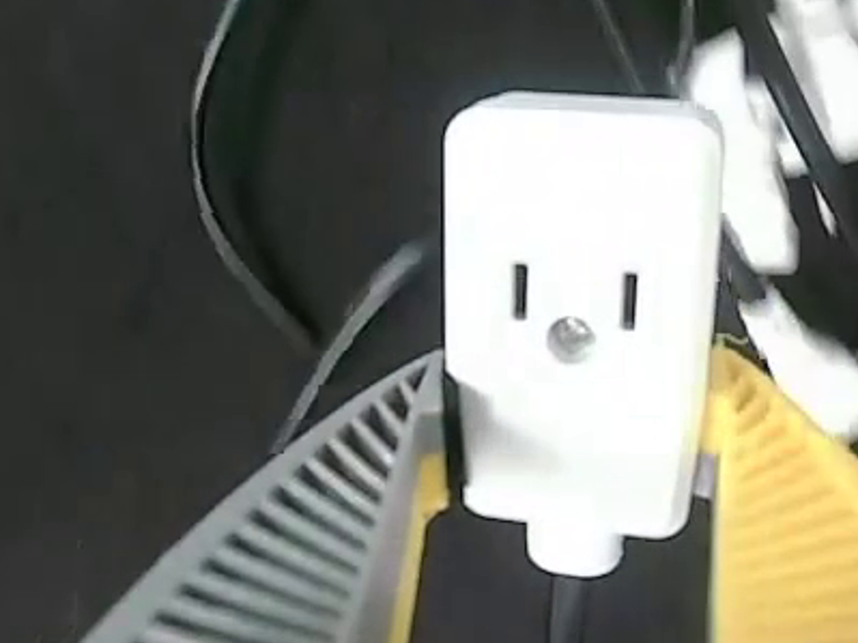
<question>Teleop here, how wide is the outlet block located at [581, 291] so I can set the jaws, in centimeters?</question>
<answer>3.3 centimeters</answer>
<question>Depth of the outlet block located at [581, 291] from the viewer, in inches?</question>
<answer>4.6 inches</answer>
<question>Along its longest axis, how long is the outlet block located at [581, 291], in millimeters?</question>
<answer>64 millimeters</answer>
